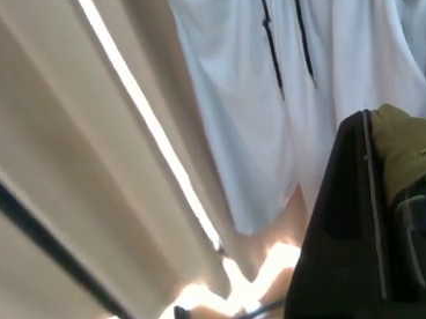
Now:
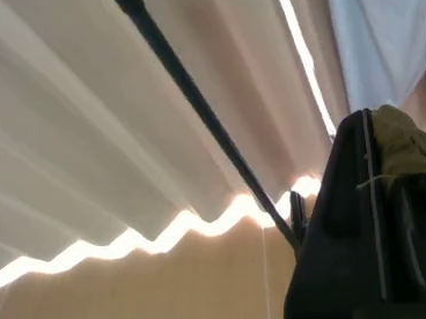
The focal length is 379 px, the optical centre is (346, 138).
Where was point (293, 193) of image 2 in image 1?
[176, 307]
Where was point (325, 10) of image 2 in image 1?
[198, 130]
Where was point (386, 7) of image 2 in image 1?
[254, 131]
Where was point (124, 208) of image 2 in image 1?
out of view
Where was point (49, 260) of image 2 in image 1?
out of view
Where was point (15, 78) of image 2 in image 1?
out of view
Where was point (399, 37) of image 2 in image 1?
[270, 155]
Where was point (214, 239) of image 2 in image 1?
out of view
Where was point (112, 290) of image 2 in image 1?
out of view
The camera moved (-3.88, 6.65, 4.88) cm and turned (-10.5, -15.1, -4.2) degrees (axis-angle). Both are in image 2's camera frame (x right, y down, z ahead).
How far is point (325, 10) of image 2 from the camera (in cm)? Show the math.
Same point in image 1: (198, 130)
Lens distortion: small
Without the rotation = (198, 130) rotated by (10.5, 15.1, 4.2) degrees = (306, 55)
Disparity in y = 55 - 10 = 45 px
Pixels from centre = 55 - 138 = -83 px
Depth = (focal length * move down - pixels from centre * move ahead) / disparity = (379 * 6.65 - (-83) * 4.88) / 45 = (2520.35 - (-405.04)) / 45 = 2925.39 / 45 = 65.0 cm
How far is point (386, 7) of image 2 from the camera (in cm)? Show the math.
Same point in image 1: (254, 131)
Lens distortion: small
Without the rotation = (254, 131) rotated by (10.5, 15.1, 4.2) degrees = (358, 58)
Disparity in y = 58 - 7 = 51 px
Pixels from centre = 58 - 138 = -80 px
Depth = (focal length * move down - pixels from centre * move ahead) / disparity = (379 * 6.65 - (-80) * 4.88) / 51 = (2520.35 - (-390.4)) / 51 = 2910.75 / 51 = 57.1 cm
